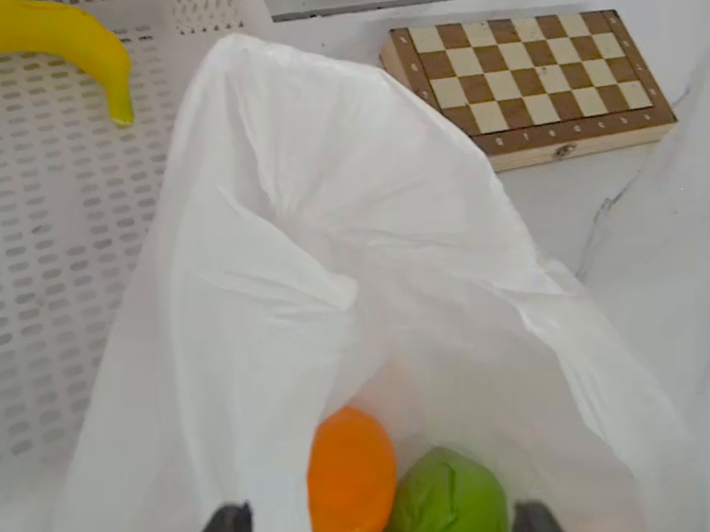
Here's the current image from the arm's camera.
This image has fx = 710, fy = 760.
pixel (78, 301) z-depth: 17.1 inches.
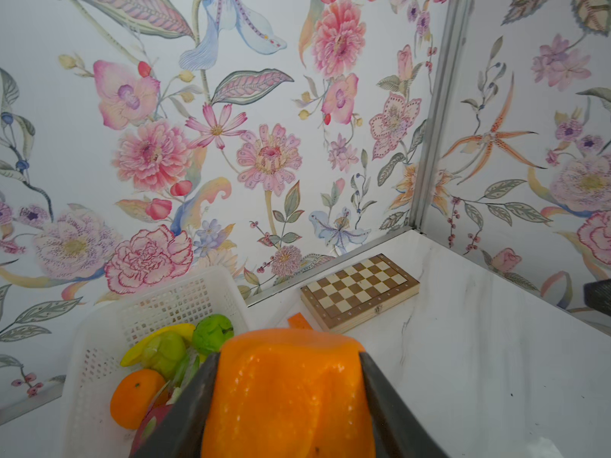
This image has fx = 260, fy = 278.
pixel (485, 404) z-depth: 16.6 inches.
